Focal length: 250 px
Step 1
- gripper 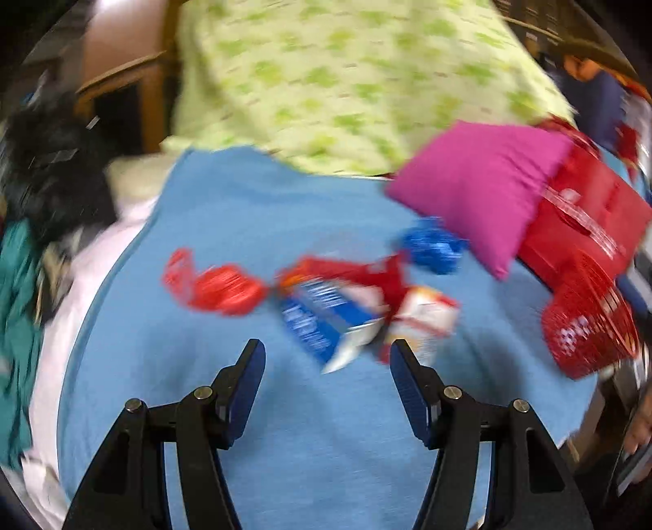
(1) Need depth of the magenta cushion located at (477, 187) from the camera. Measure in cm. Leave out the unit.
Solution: 40.1
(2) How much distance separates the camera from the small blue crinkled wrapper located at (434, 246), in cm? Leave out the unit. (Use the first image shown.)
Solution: 35.1
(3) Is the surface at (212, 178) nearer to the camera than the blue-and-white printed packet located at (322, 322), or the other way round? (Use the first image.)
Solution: blue-and-white printed packet located at (322, 322)
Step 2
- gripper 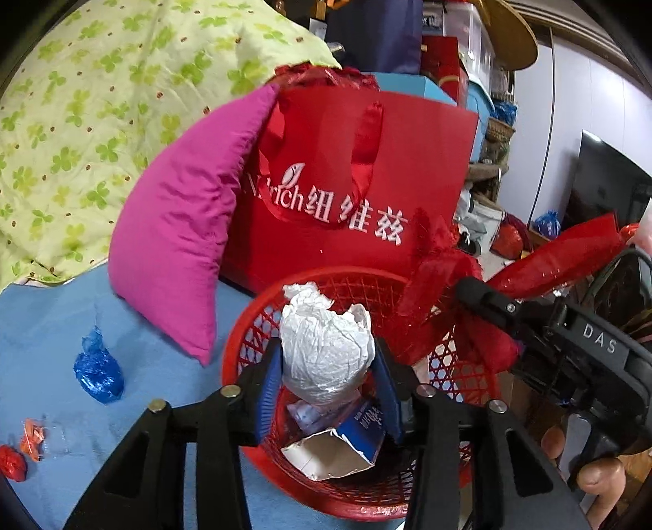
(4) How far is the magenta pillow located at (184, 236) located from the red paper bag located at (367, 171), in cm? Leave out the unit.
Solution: 23.0
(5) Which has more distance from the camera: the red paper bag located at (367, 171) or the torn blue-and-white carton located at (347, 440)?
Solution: red paper bag
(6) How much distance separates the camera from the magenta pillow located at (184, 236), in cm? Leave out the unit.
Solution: 27.0
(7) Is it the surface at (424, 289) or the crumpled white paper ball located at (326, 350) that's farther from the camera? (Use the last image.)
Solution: surface at (424, 289)
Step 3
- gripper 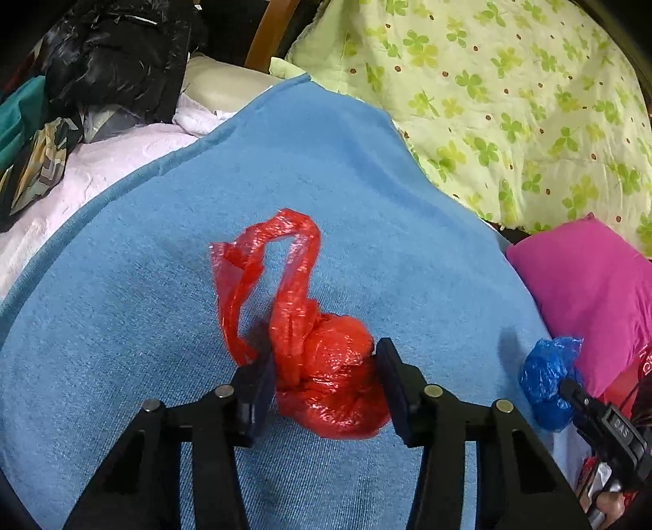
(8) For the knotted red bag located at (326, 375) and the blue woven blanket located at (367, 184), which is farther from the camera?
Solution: blue woven blanket
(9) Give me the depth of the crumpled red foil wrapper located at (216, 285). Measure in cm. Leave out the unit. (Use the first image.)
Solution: 27.6
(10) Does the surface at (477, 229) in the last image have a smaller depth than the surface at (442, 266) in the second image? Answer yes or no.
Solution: No.
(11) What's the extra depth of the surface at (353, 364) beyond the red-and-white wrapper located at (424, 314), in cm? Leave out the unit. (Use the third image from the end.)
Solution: 4.2
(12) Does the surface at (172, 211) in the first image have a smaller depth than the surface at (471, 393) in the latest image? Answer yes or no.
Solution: No.
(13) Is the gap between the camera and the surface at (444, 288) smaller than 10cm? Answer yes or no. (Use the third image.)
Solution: No.
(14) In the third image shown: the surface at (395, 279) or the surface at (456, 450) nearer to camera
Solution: surface at (456, 450)
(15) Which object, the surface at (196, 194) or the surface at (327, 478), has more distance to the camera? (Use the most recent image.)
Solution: surface at (196, 194)
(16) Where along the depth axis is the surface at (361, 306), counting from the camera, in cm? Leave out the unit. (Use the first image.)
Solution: 25.1
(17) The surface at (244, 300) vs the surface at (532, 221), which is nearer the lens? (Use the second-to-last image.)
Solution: surface at (244, 300)
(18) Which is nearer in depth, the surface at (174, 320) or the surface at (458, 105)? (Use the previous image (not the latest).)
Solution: surface at (174, 320)
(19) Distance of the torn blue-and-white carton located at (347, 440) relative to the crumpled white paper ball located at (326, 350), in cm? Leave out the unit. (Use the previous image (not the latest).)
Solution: 9.1
